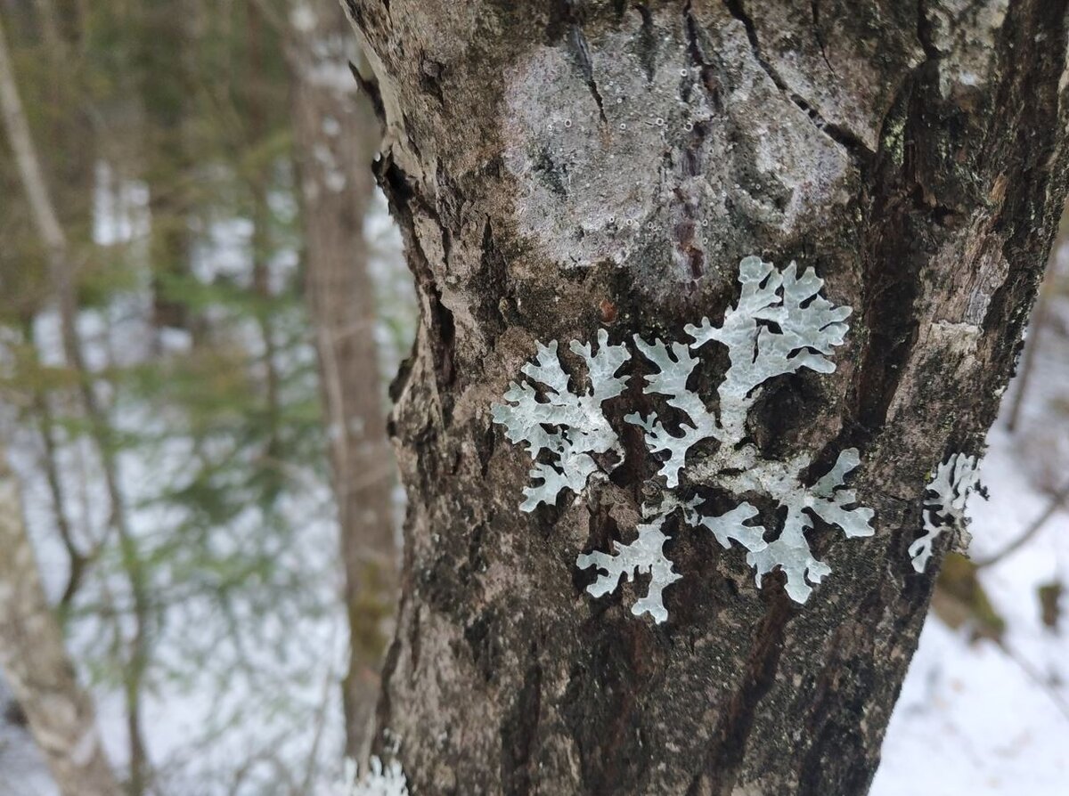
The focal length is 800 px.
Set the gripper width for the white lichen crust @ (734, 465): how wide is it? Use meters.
0.070
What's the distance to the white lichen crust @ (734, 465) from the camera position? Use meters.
0.165
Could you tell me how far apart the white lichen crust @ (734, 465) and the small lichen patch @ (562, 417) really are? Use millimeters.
37
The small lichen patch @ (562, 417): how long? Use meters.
0.041
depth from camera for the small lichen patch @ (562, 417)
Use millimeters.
172
